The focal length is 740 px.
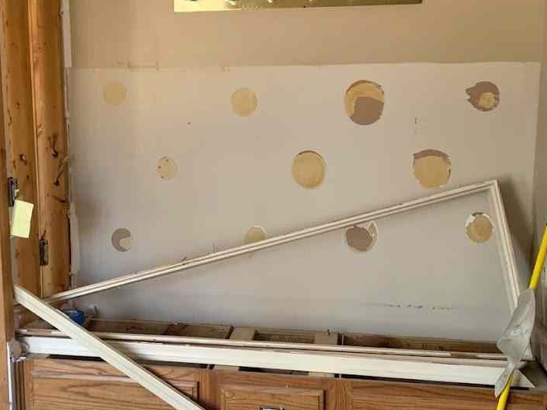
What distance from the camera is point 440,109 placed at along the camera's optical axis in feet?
9.12

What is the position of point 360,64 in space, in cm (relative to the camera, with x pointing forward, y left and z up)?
(279, -32, 52)

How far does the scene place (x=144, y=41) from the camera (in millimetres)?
2882

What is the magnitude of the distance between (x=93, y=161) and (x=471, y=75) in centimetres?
148

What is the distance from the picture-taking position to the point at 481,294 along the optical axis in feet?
9.32

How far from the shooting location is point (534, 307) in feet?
7.73

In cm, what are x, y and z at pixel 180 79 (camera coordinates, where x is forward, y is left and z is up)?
(288, 36, 49)

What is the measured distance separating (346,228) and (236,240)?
43cm

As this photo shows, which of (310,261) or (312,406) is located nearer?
(312,406)

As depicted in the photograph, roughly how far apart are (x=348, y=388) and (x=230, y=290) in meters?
0.72

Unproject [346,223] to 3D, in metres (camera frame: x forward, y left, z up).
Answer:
(2.73, -0.26, -0.07)

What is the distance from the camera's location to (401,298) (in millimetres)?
2872

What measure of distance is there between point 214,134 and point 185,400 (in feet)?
3.39

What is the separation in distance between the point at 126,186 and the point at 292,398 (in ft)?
3.61

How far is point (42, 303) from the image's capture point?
2585 mm

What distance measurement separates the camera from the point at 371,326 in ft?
9.51

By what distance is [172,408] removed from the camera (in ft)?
8.20

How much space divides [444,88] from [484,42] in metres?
0.21

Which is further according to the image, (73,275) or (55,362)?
(73,275)

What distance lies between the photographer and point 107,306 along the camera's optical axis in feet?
9.89
